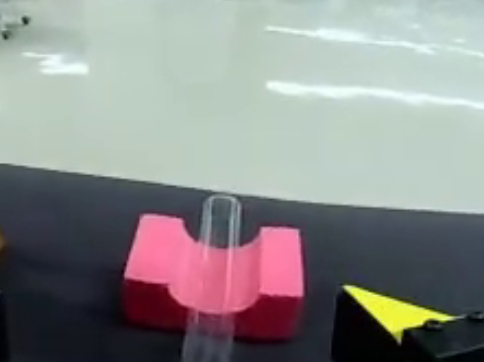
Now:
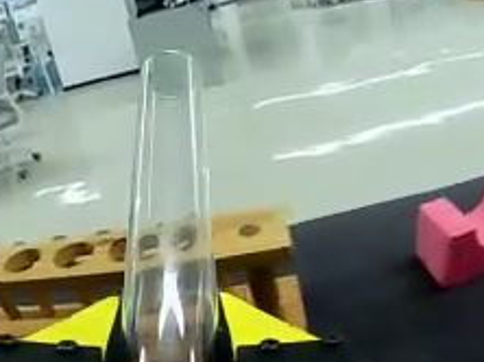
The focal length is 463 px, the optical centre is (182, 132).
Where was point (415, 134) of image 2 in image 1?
[396, 111]
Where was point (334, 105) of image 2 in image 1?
[329, 54]
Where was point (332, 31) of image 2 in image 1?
out of view
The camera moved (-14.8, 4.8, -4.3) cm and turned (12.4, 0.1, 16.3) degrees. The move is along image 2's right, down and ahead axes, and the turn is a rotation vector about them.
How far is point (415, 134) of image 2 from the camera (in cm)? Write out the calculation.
Same point in image 1: (396, 111)
Lens distortion: too large to triangulate
Depth by eye ~ 215.6 cm
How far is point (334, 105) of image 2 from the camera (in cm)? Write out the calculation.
Same point in image 1: (329, 54)
Lens distortion: too large to triangulate
Depth by eye ~ 278.4 cm
